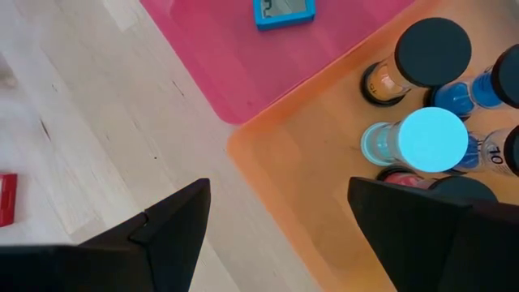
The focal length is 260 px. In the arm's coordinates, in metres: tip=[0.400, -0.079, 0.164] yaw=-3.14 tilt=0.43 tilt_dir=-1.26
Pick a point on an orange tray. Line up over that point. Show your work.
Orange tray: pixel (294, 149)
Where the gripper would land: (291, 170)
Gap right in the image: about 0.004 m
Gap up in the image: about 0.022 m
Image right, in the arm's axes = (cos(yaw), sin(yaw)) = (cos(-3.14), sin(-3.14)) = (-1.000, -0.002)
Image up, in the arm's axes = (-sin(yaw), cos(yaw)) = (0.002, -1.000)
Move = gap right * image right + gap up * image up = 0.004 * (-1.000, -0.002) + 0.022 * (0.002, -1.000) = (-0.004, -0.022) m
Goal = tip + move = (0.400, -0.079) + (-0.004, -0.022) = (0.396, -0.101) m
Length of the move = sqrt((-0.004)^2 + (-0.022)^2) = 0.022 m
Lined up already (within 0.02 m)? 0.022 >= 0.02, so no
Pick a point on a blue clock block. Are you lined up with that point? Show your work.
Blue clock block: pixel (278, 13)
Where the gripper would land: (291, 170)
Gap right in the image: about -0.013 m
Gap up in the image: about 0.164 m
Image right, in the arm's axes = (cos(yaw), sin(yaw)) = (cos(-3.14), sin(-3.14)) = (-1.000, -0.002)
Image up, in the arm's axes = (-sin(yaw), cos(yaw)) = (0.002, -1.000)
Move = gap right * image right + gap up * image up = -0.013 * (-1.000, -0.002) + 0.164 * (0.002, -1.000) = (0.013, -0.164) m
Goal = tip + move = (0.400, -0.079) + (0.013, -0.164) = (0.413, -0.243) m
Length of the move = sqrt(0.013^2 + (-0.164)^2) = 0.165 m
Lined up (within 0.02 m)? 0.165 >= 0.02, so no
